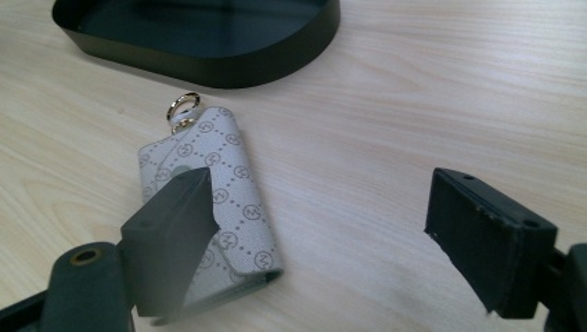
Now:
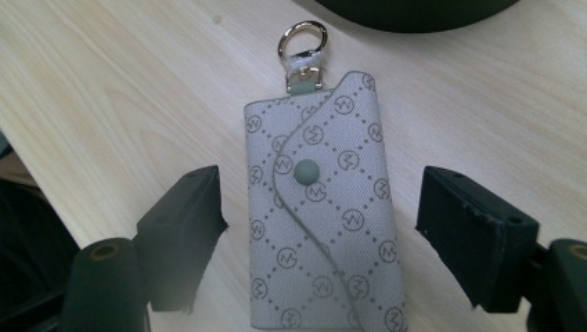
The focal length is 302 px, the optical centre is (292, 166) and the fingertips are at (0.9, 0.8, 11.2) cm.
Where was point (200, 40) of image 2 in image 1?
[107, 127]
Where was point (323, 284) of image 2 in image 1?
[204, 254]
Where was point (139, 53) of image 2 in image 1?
[55, 148]
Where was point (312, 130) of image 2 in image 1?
[183, 147]
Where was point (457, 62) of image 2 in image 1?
[293, 93]
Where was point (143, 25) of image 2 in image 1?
[60, 129]
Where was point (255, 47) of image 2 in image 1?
[150, 121]
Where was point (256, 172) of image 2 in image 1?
[147, 191]
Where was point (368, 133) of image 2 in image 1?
[226, 139]
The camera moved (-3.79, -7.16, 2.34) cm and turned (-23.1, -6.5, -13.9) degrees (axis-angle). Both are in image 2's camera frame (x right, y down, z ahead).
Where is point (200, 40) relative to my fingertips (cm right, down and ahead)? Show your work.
Same point in image 1: (107, 127)
Lens distortion: small
Corrected for the turn = (107, 127) rotated by (23.1, 6.5, 13.9) degrees = (155, -51)
Shift in y = -51 - 40 = -91 px
Pixels from centre = -51 - 166 = -217 px
Depth = (focal length * move down - pixels from centre * move ahead) / shift = (302 * (-7.16) - (-217) * 2.34) / (-91) = (-2162.32 - (-507.78)) / (-91) = -1654.54 / (-91) = 18.2 cm
Right of the camera = (x - centre x) * depth / focal length = (200 - 292) * 18.2 / 302 = -5.5 cm
Down from the camera = (y - centre y) * depth / focal length = (40 - 166) * 18.2 / 302 = -7.6 cm
Offset = (right, down, depth) - fingertips = (-5.5, -7.6, 18.2) - (0.9, 0.8, 11.2) = (-6.4, -8.4, 7.0) cm
Between the fingers? no
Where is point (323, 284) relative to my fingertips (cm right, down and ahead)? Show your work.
Same point in image 1: (204, 254)
Lens distortion: small
Corrected for the turn = (204, 254) rotated by (23.1, 6.5, 13.9) degrees = (239, 112)
Shift in y = 112 - 284 = -172 px
Pixels from centre = 112 - 166 = -54 px
Depth = (focal length * move down - pixels from centre * move ahead) / shift = (302 * (-7.16) - (-54) * 2.34) / (-172) = (-2162.32 - (-126.36)) / (-172) = -2035.96 / (-172) = 11.8 cm
Right of the camera = (x - centre x) * depth / focal length = (323 - 292) * 11.8 / 302 = 1.2 cm
Down from the camera = (y - centre y) * depth / focal length = (284 - 166) * 11.8 / 302 = 4.6 cm
Offset = (right, down, depth) - fingertips = (1.2, 4.6, 11.8) - (0.9, 0.8, 11.2) = (0.3, 3.8, 0.6) cm
Between the fingers? no
